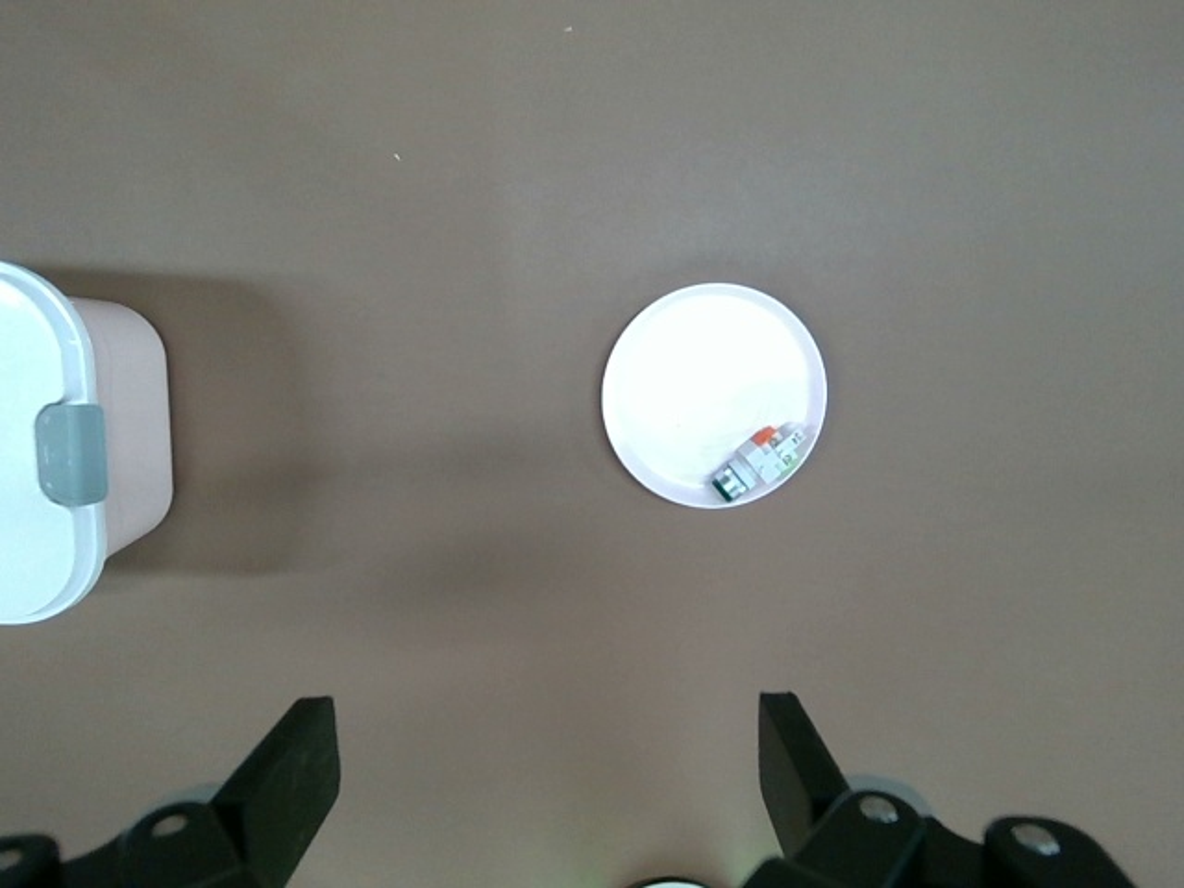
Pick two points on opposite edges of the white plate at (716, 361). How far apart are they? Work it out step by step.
True size ≈ 18.5 cm
Opposite edges: (635, 475), (794, 316)
Size in the image = sqrt((794 - 635)^2 + (475 - 316)^2) = 225 px
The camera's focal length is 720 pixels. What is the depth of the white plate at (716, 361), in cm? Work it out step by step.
Depth = focal length * true size / size in the image = 720 * 18.5 / 225 = 59.2 cm
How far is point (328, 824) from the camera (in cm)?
67.0
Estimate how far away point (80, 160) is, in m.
0.57
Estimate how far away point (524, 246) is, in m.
0.58
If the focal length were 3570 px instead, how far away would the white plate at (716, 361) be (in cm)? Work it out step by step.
Depth = focal length * true size / size in the image = 3570 * 18.5 / 225 = 293.5 cm
